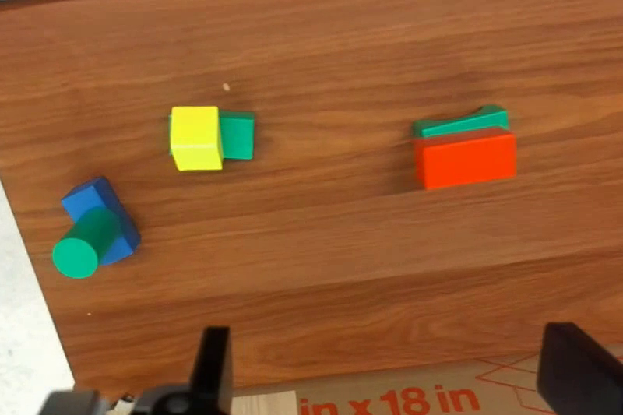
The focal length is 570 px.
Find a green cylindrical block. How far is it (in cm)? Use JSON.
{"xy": [84, 246], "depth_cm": 36.6}
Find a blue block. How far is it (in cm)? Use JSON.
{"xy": [89, 198], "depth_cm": 41.6}
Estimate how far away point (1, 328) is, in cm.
137.3
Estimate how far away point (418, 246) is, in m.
0.466
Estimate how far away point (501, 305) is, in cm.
48.7
